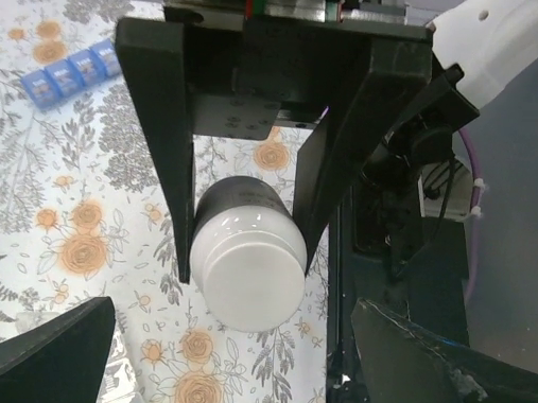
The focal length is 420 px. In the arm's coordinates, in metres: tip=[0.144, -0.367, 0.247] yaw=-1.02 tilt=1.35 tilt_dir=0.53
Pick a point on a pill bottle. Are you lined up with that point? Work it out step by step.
Pill bottle: at (249, 253)
Spot straight below the gripper: (232, 318)
Offset right in the picture ≈ 0.005 m
Offset up in the picture ≈ 0.018 m
Picture right, in the arm's axes = (cos(yaw), sin(yaw)) = (cos(-1.02), sin(-1.02)) = (0.523, -0.852)
Picture up, in the arm's axes = (-sin(yaw), cos(yaw)) = (0.852, 0.523)
Move = offset right × picture right + offset up × picture up = 0.005 × (0.523, -0.852) + 0.018 × (0.852, 0.523) = (0.018, 0.005) m
New position = tip + move = (0.144, -0.367) + (0.018, 0.005) = (0.162, -0.362) m
Length of the move = √(0.018² + 0.005²) = 0.019 m
Lined up (within 0.02 m)? 0.019 < 0.02, so yes
